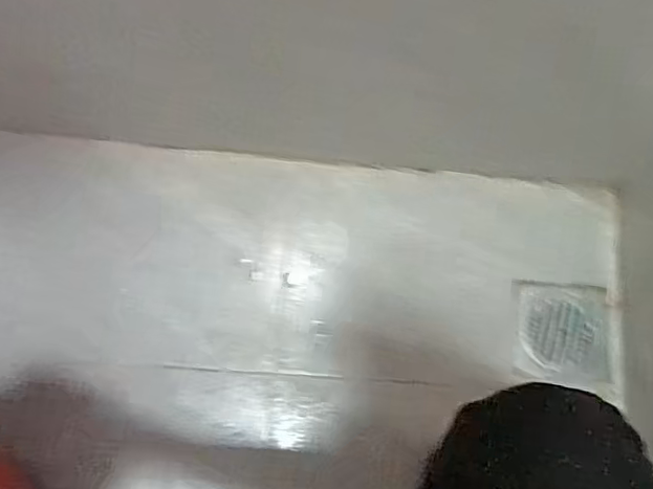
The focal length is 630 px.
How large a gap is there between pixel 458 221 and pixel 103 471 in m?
0.427

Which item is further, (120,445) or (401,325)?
(401,325)

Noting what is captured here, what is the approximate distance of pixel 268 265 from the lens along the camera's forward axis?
0.666 metres

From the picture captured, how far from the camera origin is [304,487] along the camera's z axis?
60.4 cm

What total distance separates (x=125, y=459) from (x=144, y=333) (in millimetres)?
118

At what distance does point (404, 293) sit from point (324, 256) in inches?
3.75

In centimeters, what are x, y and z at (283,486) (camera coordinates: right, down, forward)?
(-4.0, 23.3, 60.3)

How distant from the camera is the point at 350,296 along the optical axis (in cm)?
67.1

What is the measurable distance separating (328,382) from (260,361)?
7.2 centimetres

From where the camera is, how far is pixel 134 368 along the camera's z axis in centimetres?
62.6

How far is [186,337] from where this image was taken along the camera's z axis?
0.641m

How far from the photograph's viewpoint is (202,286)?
0.653m

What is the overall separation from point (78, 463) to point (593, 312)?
1.717ft

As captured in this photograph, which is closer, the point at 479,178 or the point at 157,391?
the point at 157,391

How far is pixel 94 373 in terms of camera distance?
618 millimetres

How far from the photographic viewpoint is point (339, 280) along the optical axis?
26.53 inches

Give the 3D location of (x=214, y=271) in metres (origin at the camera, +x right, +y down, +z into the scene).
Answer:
(-0.112, 0.028, 0.655)

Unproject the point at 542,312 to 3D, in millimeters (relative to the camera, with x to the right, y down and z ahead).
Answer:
(232, 73, 648)

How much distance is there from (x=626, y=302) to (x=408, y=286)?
234mm

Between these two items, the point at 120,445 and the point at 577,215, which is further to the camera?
the point at 577,215

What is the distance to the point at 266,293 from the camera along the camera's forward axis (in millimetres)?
659
